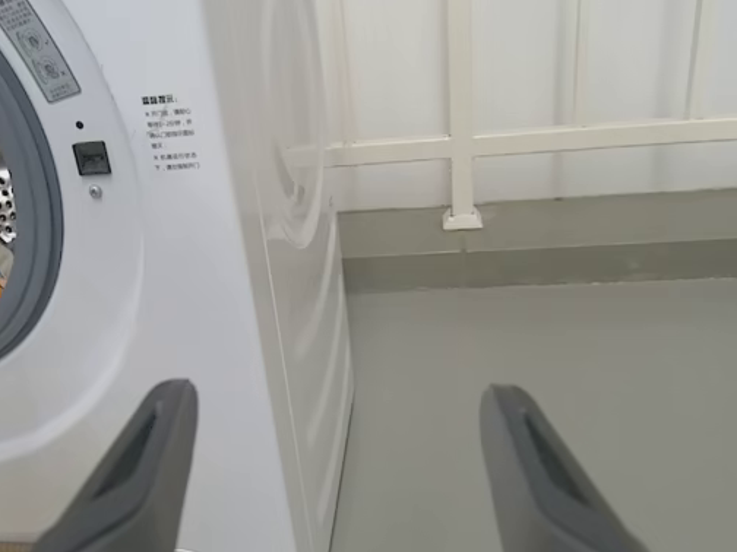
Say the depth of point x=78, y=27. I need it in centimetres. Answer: 39.3 cm
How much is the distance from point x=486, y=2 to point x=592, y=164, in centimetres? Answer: 35.0 cm
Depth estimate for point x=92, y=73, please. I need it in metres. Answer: 0.416 m
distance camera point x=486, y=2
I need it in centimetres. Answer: 115.4 cm
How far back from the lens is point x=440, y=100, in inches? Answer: 47.3 in
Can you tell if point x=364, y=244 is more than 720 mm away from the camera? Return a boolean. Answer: true
